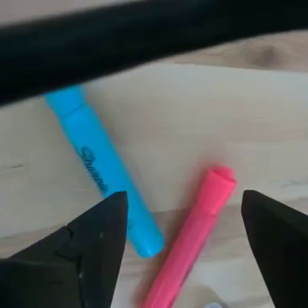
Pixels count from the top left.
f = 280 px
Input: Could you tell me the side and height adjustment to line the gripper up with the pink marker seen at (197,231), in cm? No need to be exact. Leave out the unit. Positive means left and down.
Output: [-1, +4]
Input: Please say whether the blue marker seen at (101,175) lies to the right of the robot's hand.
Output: No
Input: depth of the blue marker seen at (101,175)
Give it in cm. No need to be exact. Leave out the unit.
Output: 14
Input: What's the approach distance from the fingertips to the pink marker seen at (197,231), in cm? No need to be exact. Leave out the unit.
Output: 5
